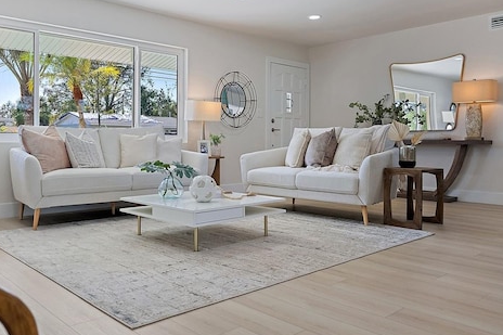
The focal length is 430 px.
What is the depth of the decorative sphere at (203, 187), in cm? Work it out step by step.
Endpoints: (189, 187), (217, 187)
True span ≈ 21.1 cm
Span in the image = 217 - 189 = 28 px
Distance from the camera = focal length * true span / span in the image = 430 * 21.1 / 28 = 324.0 cm
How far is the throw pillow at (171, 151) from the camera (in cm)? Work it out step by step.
Endpoints: (169, 138), (169, 163)
True span ≈ 28.5 cm
Span in the image = 163 - 138 = 25 px
Distance from the camera = focal length * true span / span in the image = 430 * 28.5 / 25 = 490.2 cm
